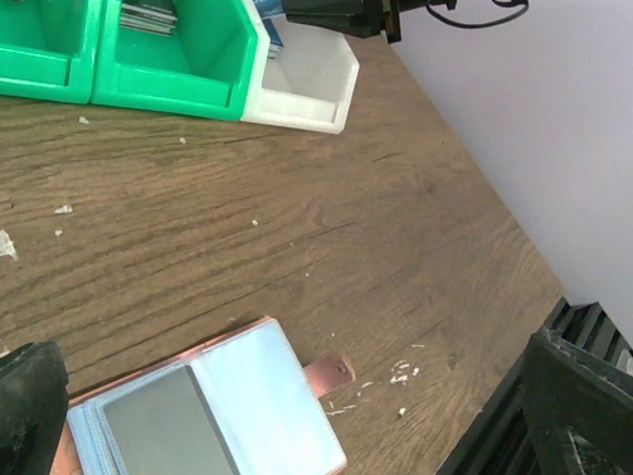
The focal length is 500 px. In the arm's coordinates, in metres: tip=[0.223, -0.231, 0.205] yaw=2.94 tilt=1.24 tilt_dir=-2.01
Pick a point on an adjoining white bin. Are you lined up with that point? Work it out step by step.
Adjoining white bin: at (308, 85)
Going straight down, the gripper lands: below the image
Gap right in the image ≈ 0.133 m
Gap up in the image ≈ 0.374 m
Image right, in the arm's axes = (cos(yaw), sin(yaw)) = (cos(2.94), sin(2.94)) = (-0.980, 0.200)
Image up, in the arm's axes = (-sin(yaw), cos(yaw)) = (-0.200, -0.980)
Move = gap right * image right + gap up * image up = 0.133 * (-0.980, 0.200) + 0.374 * (-0.200, -0.980) = (-0.205, -0.340) m
Target = tip + move = (0.223, -0.231) + (-0.205, -0.340) = (0.018, -0.571) m
Distance to move = sqrt((-0.205)^2 + (-0.340)^2) = 0.397 m
Lined up (within 0.02 m)? 0.397 >= 0.02, so no
